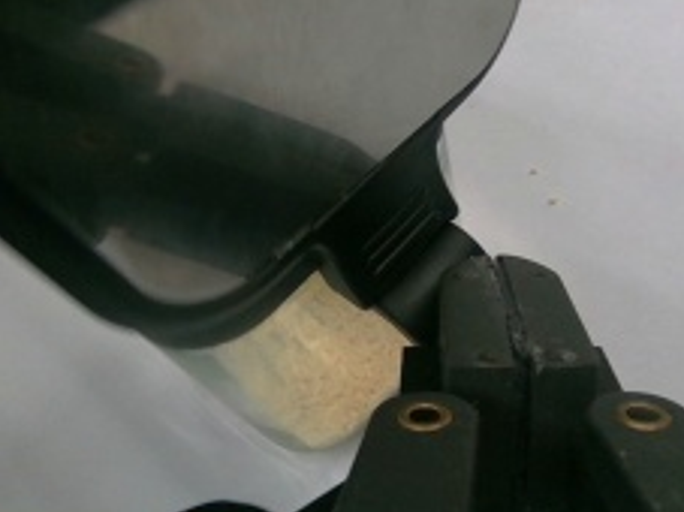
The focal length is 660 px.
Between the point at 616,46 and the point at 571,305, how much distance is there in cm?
15.0

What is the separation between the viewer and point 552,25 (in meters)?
0.22

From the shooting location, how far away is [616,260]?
0.16 metres

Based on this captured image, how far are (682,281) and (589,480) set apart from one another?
10.5cm

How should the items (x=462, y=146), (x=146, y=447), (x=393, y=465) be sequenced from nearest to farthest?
(x=393, y=465)
(x=146, y=447)
(x=462, y=146)

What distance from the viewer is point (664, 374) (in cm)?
14.4

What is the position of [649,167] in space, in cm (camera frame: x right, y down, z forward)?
(8.7, -2.5, 17.5)

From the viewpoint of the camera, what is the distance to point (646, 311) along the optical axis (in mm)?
153

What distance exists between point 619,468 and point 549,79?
6.69 inches

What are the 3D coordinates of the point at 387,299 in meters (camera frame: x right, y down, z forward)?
(0.007, 0.006, 0.097)

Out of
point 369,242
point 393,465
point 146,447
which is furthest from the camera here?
point 146,447

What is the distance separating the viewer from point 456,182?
194mm

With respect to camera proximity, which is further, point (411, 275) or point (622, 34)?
point (622, 34)

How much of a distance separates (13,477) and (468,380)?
0.16m

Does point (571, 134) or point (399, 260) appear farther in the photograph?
point (571, 134)

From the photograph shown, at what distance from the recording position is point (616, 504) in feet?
0.20

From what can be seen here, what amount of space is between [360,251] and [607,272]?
0.10m

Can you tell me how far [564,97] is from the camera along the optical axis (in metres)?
0.20

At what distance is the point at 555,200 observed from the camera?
0.18 meters

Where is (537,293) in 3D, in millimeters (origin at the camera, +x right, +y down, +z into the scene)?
(28, 5, 91)

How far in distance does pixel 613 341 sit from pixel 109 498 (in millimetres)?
134

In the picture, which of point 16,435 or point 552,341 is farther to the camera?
point 16,435

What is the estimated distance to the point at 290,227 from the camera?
8.3 cm
